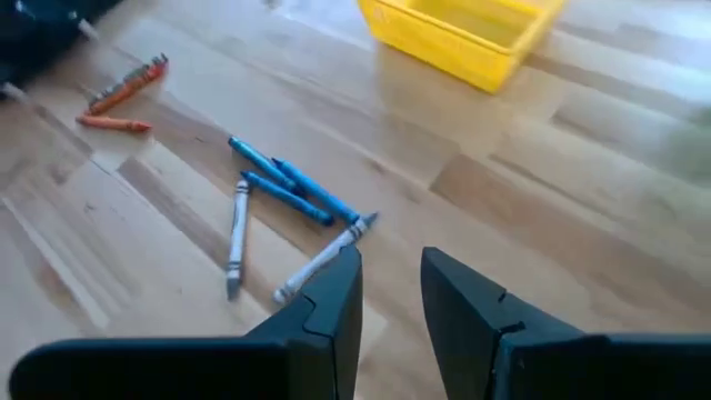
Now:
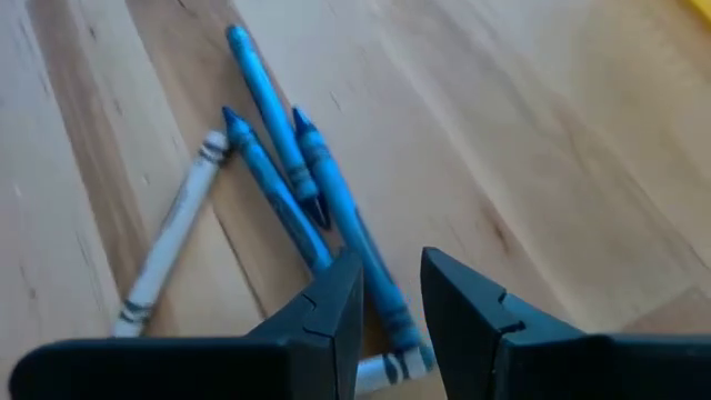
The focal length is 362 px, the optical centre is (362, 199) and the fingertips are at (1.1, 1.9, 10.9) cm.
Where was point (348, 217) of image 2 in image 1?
[314, 187]
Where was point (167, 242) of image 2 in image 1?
[237, 234]
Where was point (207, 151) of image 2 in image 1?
[239, 189]
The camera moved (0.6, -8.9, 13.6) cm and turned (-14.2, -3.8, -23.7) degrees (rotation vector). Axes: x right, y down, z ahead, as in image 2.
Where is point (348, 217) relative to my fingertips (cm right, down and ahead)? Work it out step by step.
Match in image 1: (314, 187)
Lens distortion: small
Corrected for the turn = (314, 187) rotated by (14.2, 3.8, 23.7) degrees = (364, 83)
Parallax in y = 83 - 217 = -134 px
Pixels from centre = 83 - 199 = -116 px
Depth = (focal length × move down - pixels from centre × move ahead) / parallax = (362 × (-8.9) - (-116) × 13.6) / (-134) = (-3221.8 - (-1577.6)) / (-134) = -1644.2 / (-134) = 12.3 cm
Right of the camera = (x - centre x) × depth / focal length = (348 - 362) × 12.3 / 362 = -0.5 cm
Down from the camera = (y - centre y) × depth / focal length = (217 - 199) × 12.3 / 362 = 0.6 cm
From the fingertips = (right, down, depth) - fingertips = (-0.5, 0.6, 12.3) - (1.1, 1.9, 10.9) = (-1.6, -1.3, 1.4) cm
Between the fingers? no
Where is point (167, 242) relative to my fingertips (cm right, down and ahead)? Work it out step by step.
Match in image 1: (237, 234)
Lens distortion: small
Corrected for the turn = (237, 234) rotated by (14.2, 3.8, 23.7) degrees = (275, 98)
Parallax in y = 98 - 242 = -144 px
Pixels from centre = 98 - 199 = -101 px
Depth = (focal length × move down - pixels from centre × move ahead) / parallax = (362 × (-8.9) - (-101) × 13.6) / (-144) = (-3221.8 - (-1373.6)) / (-144) = -1848.2 / (-144) = 12.8 cm
Right of the camera = (x - centre x) × depth / focal length = (167 - 362) × 12.8 / 362 = -6.9 cm
Down from the camera = (y - centre y) × depth / focal length = (242 - 199) × 12.8 / 362 = 1.5 cm
From the fingertips = (right, down, depth) - fingertips = (-6.9, 1.5, 12.8) - (1.1, 1.9, 10.9) = (-8.0, -0.4, 1.9) cm
Between the fingers? no
